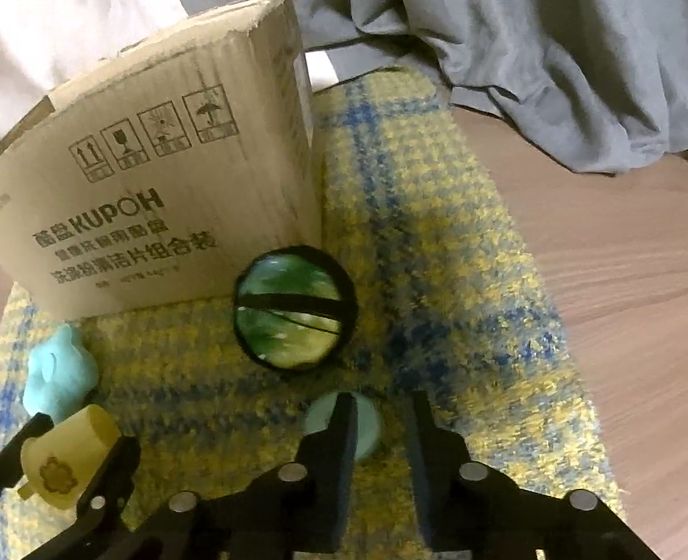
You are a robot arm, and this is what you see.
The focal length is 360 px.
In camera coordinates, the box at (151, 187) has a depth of 14.6 cm.
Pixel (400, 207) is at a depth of 24.6 cm.
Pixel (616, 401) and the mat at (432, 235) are 15.1 cm apart.
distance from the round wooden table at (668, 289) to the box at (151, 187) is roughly 32.0 cm
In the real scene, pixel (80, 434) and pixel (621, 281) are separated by 32.4 cm, point to point.
